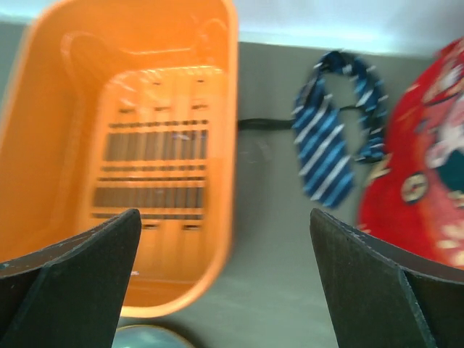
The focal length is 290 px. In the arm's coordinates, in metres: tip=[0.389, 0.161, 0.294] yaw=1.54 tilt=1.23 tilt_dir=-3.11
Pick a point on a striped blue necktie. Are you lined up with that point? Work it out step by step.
Striped blue necktie: pixel (326, 172)
Going straight down, the gripper lands at: (259, 256)
Error right in the image ≈ 0.101 m
Error up in the image ≈ 0.118 m
Image right, in the arm's axes = (cos(yaw), sin(yaw)) = (cos(1.54), sin(1.54)) = (0.031, 1.000)
Image up, in the arm's axes = (-sin(yaw), cos(yaw)) = (-1.000, 0.031)
Move = error right · image right + error up · image up = 0.101 · (0.031, 1.000) + 0.118 · (-1.000, 0.031) = (-0.115, 0.105) m
New position = tip + move = (0.389, 0.161) + (-0.115, 0.105) = (0.274, 0.266) m
Distance to move = √((-0.115)² + 0.105²) = 0.156 m
Lined up (within 0.02 m)? 0.156 ≥ 0.02, so no
